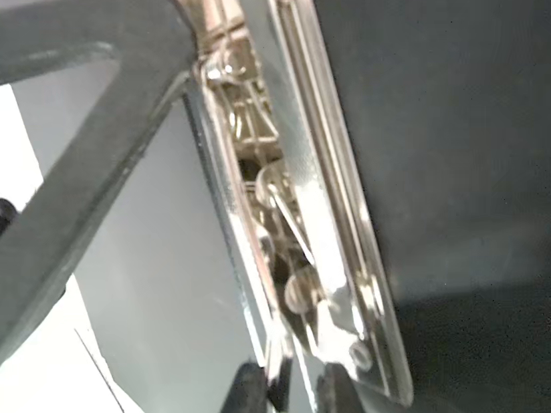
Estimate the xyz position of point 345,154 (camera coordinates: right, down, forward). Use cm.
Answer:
(1.3, -0.9, 7.9)

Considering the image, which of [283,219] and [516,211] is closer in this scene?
[516,211]

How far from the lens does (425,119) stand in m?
0.063

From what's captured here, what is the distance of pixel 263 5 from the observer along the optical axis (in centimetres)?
7.3

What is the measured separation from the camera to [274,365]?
113 mm

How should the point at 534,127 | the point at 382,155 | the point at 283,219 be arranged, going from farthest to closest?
the point at 283,219 → the point at 382,155 → the point at 534,127

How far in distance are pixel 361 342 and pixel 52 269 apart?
5.9cm

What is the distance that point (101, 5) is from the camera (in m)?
0.083

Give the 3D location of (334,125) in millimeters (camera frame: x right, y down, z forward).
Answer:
(11, -14, 77)

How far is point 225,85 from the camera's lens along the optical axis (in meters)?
0.090

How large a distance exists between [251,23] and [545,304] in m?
0.062

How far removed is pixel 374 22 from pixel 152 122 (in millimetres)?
46

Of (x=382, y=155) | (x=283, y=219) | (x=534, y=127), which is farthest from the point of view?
(x=283, y=219)

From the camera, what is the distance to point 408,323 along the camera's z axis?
8.6 cm

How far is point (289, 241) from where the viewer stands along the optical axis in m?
0.099

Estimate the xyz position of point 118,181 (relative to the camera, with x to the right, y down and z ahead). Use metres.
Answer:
(-0.030, -0.005, 0.087)

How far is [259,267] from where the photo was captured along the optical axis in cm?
10.4

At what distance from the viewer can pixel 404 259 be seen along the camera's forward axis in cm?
8.0

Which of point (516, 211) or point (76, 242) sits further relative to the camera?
point (76, 242)

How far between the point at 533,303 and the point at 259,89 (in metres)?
0.057

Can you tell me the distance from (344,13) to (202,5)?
0.033m

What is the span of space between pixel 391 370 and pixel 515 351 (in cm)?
2.8
